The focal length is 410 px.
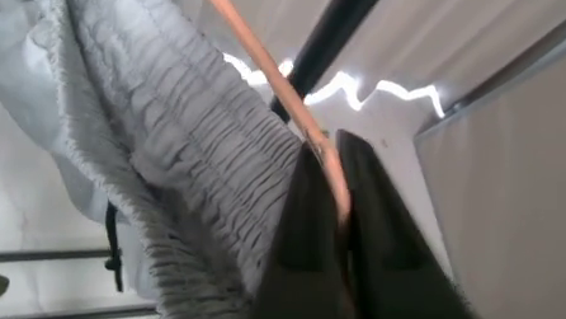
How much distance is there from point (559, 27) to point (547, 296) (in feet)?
2.606

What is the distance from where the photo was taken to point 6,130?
107.4 cm

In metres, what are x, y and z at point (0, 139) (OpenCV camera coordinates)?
(-0.718, -0.052, 1.060)

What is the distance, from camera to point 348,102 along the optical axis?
1.576 metres

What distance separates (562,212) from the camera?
1079mm

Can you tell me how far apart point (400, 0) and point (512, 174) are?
635mm

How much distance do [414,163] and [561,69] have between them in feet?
1.990

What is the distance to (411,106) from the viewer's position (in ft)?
5.486

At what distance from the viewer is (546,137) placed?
3.753 feet

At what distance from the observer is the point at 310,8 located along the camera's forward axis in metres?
1.139

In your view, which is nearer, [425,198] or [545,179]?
[545,179]

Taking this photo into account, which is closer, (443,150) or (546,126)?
(546,126)

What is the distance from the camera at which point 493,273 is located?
50.17 inches

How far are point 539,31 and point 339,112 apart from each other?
0.701 m

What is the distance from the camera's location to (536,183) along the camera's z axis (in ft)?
3.809

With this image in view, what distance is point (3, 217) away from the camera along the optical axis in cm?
99.4

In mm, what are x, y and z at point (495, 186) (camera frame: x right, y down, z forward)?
(685, 86, 1290)

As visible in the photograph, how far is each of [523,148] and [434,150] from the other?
0.375 metres

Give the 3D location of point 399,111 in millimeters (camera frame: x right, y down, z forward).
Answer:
(473, -196, 1650)

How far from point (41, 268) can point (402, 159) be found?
3.990 feet
